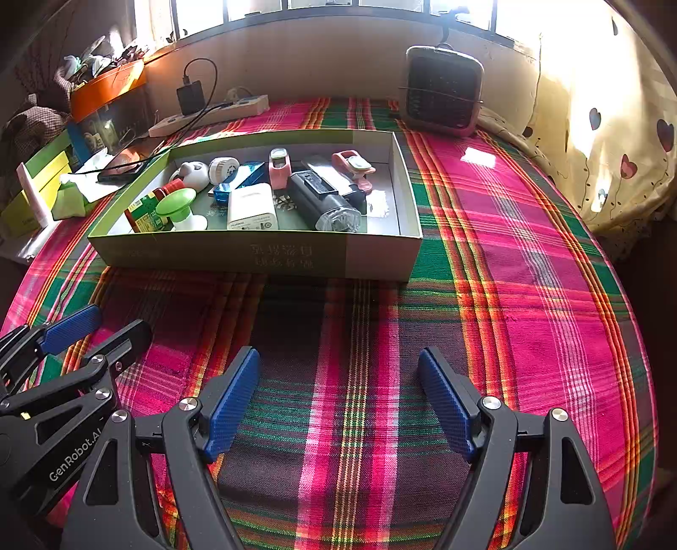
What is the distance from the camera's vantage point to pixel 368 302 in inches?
5.54

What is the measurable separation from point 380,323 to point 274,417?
71 millimetres

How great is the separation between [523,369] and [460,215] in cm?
13.0

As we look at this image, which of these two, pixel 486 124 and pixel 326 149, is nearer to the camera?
pixel 326 149

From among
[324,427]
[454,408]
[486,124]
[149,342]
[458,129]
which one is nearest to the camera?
[454,408]

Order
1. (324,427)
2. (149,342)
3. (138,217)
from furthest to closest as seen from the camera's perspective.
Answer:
1. (138,217)
2. (149,342)
3. (324,427)

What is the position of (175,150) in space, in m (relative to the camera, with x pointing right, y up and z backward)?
(-0.178, 0.148, -0.219)

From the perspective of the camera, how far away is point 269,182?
215 millimetres

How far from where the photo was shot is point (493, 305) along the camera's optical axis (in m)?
0.137

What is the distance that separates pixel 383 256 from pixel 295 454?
104 mm

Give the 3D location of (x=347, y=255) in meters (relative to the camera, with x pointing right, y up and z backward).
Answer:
(0.006, 0.014, -0.134)

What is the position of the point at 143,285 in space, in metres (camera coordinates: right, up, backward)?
(-0.138, -0.001, -0.149)

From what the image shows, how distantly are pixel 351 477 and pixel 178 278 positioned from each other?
6.11 inches

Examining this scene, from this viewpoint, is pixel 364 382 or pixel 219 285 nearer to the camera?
pixel 364 382

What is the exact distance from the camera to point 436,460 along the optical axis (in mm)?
89

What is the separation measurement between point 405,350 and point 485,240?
11.2cm

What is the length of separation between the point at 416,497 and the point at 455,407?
5.1cm

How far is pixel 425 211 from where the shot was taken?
0.191 meters

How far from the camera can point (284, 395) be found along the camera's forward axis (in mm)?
111

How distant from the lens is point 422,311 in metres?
0.136

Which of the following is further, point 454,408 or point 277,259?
point 277,259

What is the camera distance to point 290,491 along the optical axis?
3.25 inches

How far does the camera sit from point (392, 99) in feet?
1.395
